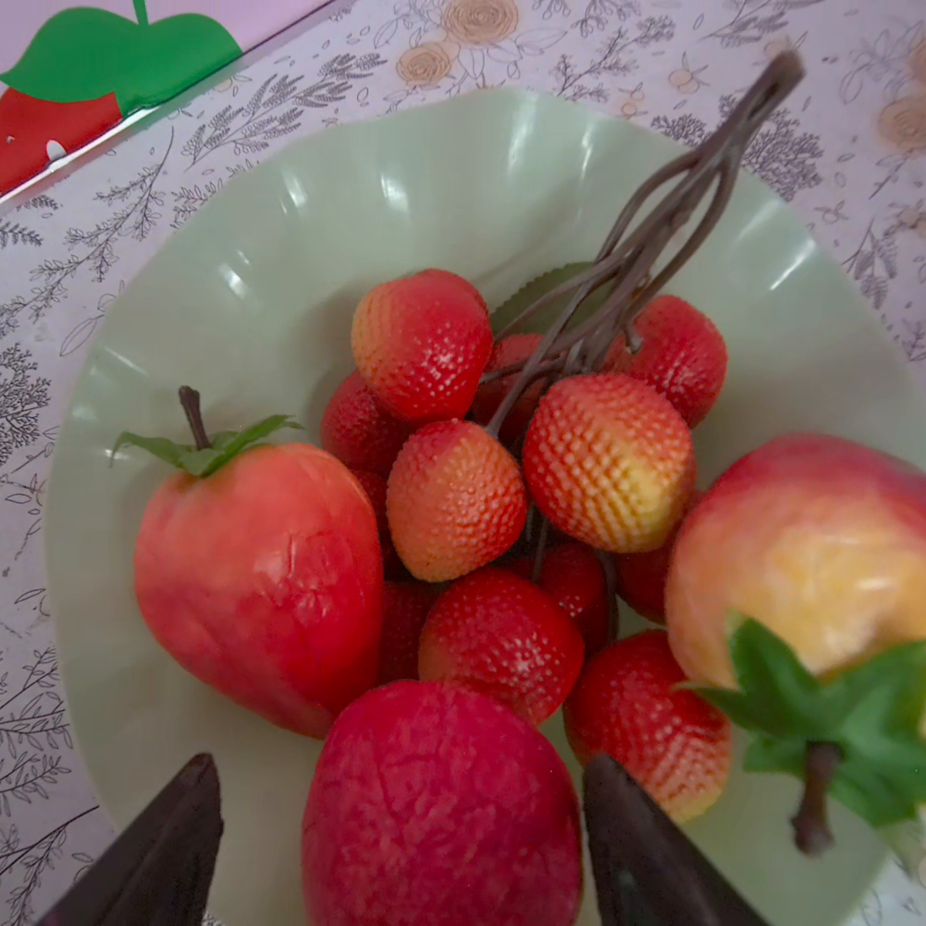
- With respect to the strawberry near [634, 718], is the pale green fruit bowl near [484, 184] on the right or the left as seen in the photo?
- Left
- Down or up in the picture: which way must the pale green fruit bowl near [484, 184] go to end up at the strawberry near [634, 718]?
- Down
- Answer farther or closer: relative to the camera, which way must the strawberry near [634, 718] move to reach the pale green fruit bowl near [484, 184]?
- Farther
